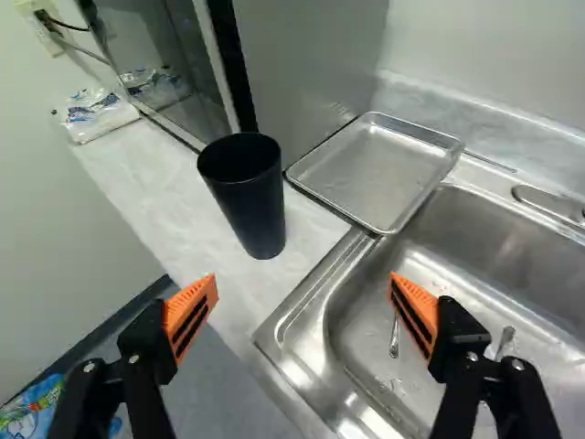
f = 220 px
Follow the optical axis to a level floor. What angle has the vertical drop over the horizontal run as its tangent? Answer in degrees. approximately 53°
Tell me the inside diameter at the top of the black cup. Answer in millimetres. approximately 84 millimetres
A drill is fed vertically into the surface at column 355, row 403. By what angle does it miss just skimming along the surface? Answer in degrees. approximately 88°
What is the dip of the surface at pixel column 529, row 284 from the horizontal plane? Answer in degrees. approximately 79°
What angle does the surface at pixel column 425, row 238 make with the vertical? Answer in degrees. approximately 16°
